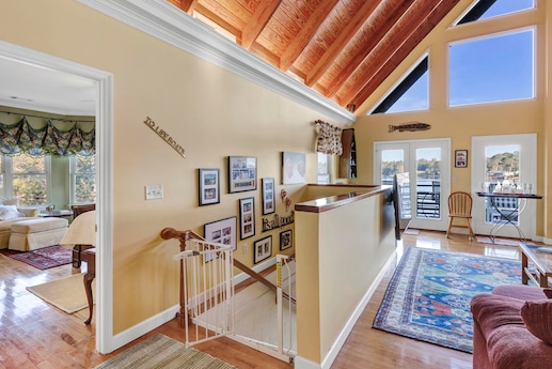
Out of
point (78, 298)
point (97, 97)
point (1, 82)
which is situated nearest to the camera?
point (97, 97)

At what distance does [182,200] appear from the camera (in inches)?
110

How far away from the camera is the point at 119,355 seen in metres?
2.15

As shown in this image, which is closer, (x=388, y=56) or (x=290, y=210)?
(x=290, y=210)

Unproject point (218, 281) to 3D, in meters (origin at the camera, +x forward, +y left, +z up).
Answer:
(3.19, 0.64, -1.07)

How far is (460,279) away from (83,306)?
169 inches

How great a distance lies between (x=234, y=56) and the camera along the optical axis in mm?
3199

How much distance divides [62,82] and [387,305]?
199 inches

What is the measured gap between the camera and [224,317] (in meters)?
2.38

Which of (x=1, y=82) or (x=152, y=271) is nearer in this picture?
(x=152, y=271)

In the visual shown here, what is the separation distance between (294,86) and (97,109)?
2.97 m

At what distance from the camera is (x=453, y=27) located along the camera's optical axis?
5.82 metres

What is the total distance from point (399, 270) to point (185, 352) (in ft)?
9.71

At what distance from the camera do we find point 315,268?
74.3 inches

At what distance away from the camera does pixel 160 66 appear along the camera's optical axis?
2.53 m

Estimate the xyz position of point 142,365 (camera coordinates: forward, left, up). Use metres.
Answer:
(2.05, 0.94, -1.26)

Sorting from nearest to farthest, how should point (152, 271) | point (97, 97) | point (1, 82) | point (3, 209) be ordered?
point (97, 97) < point (152, 271) < point (1, 82) < point (3, 209)

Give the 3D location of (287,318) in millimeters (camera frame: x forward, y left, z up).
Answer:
(3541, -146, -1628)

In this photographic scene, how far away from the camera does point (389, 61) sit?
6.23 m

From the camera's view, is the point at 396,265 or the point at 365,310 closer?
the point at 365,310

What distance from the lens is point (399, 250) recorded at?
482 centimetres

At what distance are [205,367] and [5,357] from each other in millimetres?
1496

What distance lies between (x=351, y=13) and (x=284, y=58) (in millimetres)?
1229
